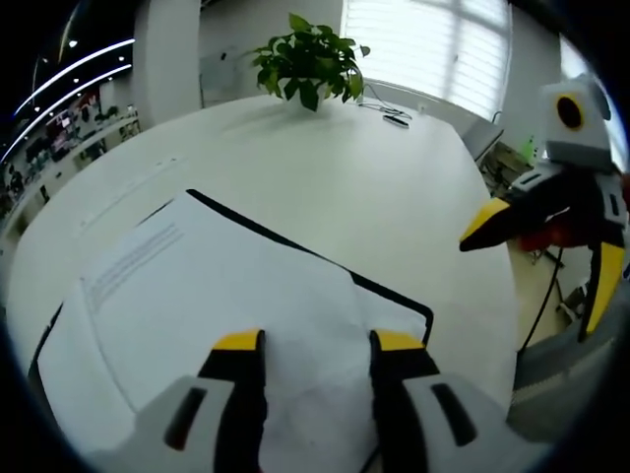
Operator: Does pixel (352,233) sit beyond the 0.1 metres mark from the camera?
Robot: yes
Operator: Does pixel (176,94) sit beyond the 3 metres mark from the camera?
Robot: no
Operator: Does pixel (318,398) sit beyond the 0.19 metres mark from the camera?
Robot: no
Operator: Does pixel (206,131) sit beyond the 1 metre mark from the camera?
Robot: no
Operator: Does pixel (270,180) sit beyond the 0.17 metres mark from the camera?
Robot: yes
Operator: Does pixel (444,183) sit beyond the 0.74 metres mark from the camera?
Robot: no
